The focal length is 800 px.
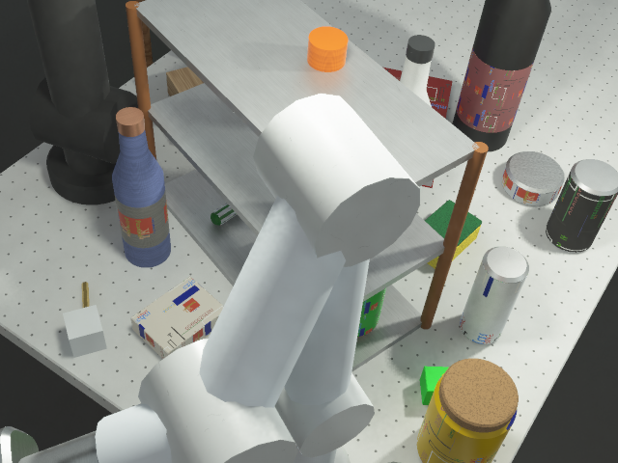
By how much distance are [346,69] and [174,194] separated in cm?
36.9

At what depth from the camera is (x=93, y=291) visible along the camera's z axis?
1005 millimetres

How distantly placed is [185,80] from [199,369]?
796 mm

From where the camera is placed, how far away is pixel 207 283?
102.5 cm

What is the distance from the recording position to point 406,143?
2.531ft

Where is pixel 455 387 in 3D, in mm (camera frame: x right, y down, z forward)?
(145, 155, 797)

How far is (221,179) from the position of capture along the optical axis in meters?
0.927

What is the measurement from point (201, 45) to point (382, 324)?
39.8cm

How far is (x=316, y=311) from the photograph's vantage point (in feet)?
1.628

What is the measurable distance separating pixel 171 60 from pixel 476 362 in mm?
757

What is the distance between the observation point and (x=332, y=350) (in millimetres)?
610

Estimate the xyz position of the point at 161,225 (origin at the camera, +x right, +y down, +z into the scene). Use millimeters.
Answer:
(-181, -8, 991)

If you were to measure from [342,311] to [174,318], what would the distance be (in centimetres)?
42.8

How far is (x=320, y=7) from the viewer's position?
144.0cm

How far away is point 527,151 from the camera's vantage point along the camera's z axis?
46.24 inches

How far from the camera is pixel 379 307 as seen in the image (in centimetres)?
94.5

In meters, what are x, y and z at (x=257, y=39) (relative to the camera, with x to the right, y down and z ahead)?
(-0.055, -0.207, 0.863)

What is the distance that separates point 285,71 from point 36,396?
104.6 cm
